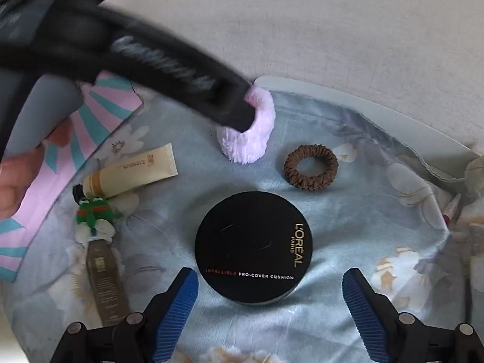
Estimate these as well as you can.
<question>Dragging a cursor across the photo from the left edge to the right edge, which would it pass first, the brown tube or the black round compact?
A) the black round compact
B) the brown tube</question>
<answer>B) the brown tube</answer>
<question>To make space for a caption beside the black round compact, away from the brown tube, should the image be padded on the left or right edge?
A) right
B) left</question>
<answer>A) right</answer>
